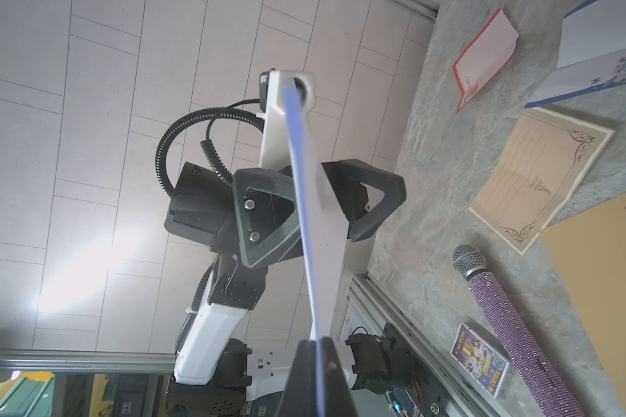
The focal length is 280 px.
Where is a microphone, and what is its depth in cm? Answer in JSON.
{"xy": [557, 402], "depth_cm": 32.6}
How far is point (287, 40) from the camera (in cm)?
69.6
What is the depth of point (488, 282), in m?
0.424
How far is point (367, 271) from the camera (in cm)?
85.6
